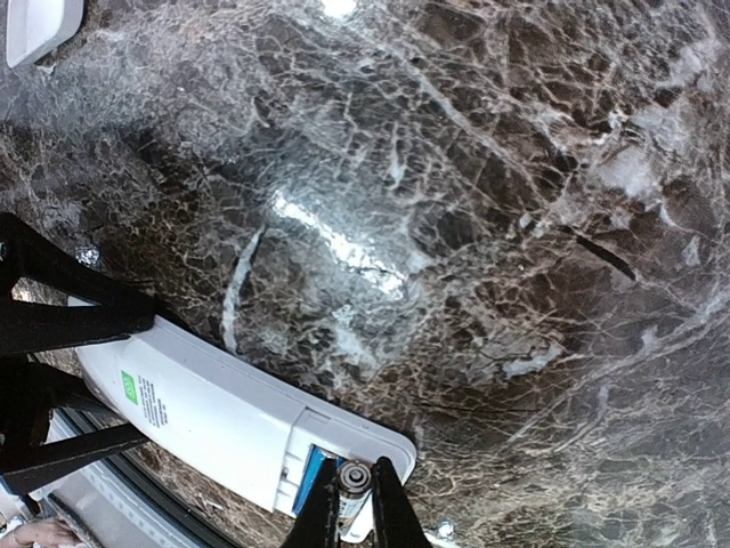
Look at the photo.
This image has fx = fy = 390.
Is the point at <525, 62> located more distant from the camera compared to the point at <270, 300>? Write 1 for yes and 0 for no. 0
i need the depth for the point at <535, 451>
Measure in cm. Round it. The point at <535, 451> lies at roughly 10 centimetres from the camera.
how far away is the point at <656, 296> from the camera in this shot
Measure in cm. Round it. The camera's distance to the point at <656, 296> comes out to 7 centimetres.
Where along the depth axis is the point at <629, 321>, counting from the camera in cm? Round it. From the viewpoint of this photo, the point at <629, 321> is 8 centimetres away.
How far back from the lens is the point at <504, 38> in cm? Round it. Seen from the camera, the point at <504, 38> lies at a depth of 6 centimetres.
the depth at the point at <266, 407> in cm? Round it. The z-distance from the camera to the point at <266, 407> is 10 centimetres.
How much distance lies between the point at <656, 296> and the point at <270, 300>, point to point in cm? Round it. The point at <656, 296> and the point at <270, 300> are 10 centimetres apart.
